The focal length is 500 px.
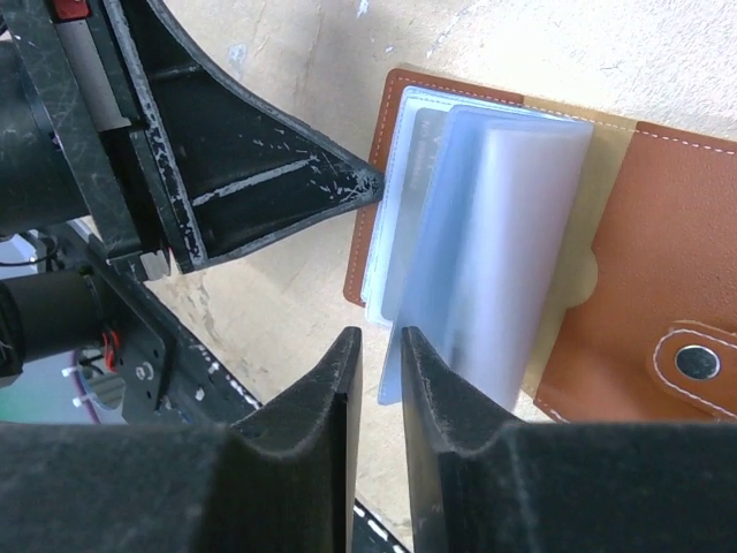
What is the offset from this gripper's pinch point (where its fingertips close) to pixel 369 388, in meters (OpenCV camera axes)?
(-0.003, 0.039, 0.101)

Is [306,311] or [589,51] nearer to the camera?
[589,51]

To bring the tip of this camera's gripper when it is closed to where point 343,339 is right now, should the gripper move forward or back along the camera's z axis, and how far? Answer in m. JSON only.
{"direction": "back", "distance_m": 0.020}

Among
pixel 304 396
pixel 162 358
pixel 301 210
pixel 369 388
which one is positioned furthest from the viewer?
pixel 162 358

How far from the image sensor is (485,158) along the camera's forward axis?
0.131m

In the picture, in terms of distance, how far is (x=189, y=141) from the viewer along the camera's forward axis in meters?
0.164

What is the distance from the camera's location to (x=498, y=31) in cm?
17.7

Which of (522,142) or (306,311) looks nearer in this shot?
(522,142)

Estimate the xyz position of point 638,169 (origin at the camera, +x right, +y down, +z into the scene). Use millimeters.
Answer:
(85, -33, 153)

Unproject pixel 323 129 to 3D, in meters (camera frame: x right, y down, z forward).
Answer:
(-0.021, -0.069, 0.236)

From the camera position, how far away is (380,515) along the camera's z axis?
0.867 ft

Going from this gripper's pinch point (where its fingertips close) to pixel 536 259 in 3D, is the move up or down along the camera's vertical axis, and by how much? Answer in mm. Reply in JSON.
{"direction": "up", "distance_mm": 23}

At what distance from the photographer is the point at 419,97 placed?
7.45 inches

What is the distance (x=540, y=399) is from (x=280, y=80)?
189mm

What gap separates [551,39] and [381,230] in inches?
3.67

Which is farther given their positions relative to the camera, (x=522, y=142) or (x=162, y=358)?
(x=162, y=358)

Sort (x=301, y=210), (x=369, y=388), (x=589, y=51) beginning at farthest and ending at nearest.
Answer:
(x=369, y=388)
(x=301, y=210)
(x=589, y=51)

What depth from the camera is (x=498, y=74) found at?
7.08 inches

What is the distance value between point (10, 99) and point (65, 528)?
152 mm

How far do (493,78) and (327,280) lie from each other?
0.123 meters

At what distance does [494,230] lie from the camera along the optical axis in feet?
0.451

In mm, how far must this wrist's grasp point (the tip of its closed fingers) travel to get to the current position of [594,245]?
78

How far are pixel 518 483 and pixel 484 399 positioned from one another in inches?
2.31

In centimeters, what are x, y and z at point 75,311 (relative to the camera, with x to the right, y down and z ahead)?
(-21.3, 2.6, 36.8)

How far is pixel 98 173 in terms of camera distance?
0.468 ft

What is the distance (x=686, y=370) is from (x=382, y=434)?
15.8 centimetres

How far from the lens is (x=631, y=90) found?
15.4 centimetres
